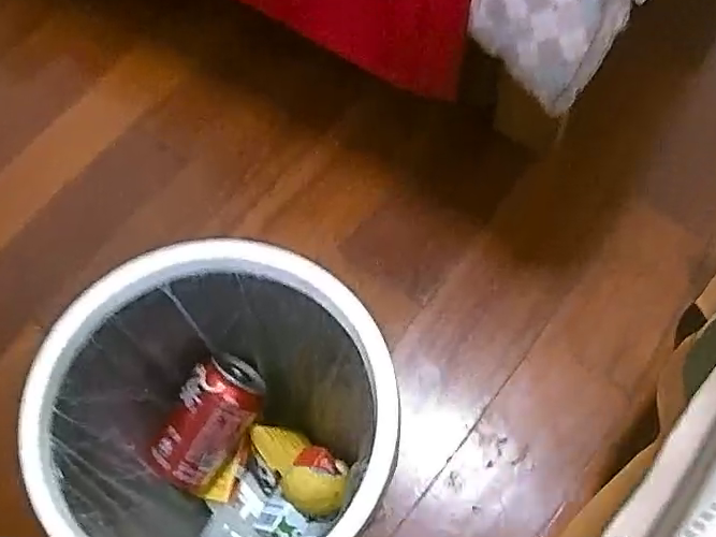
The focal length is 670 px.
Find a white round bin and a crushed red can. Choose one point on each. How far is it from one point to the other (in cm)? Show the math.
White round bin: at (108, 368), depth ≈ 50.5 cm
Crushed red can: at (222, 397), depth ≈ 54.8 cm
Offset in the image plane ≈ 8.8 cm
Depth offset = 54.8 - 50.5 = 4.3 cm
Straight-line distance = √(offset in the image plane² + depth offset²) = √(8.8² + 4.3²) = 9.8 cm
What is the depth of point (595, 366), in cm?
68.3
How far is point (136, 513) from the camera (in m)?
0.500
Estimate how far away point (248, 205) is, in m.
0.810
